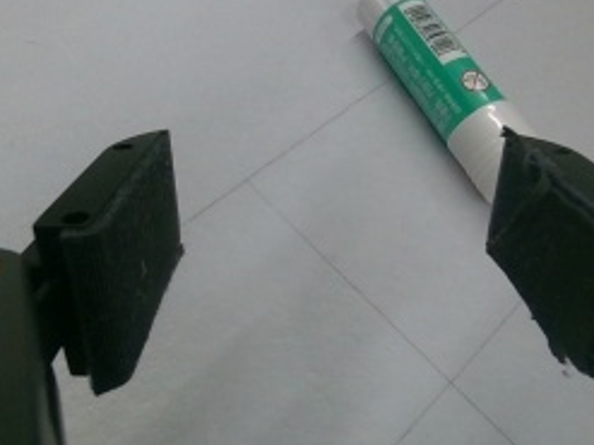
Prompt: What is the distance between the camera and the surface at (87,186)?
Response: 0.089 m

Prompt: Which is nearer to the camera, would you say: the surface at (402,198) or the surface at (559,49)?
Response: the surface at (402,198)

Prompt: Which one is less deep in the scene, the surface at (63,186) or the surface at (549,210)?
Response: the surface at (549,210)

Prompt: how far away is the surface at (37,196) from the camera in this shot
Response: 0.171 m

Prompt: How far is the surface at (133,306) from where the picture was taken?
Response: 0.089 m

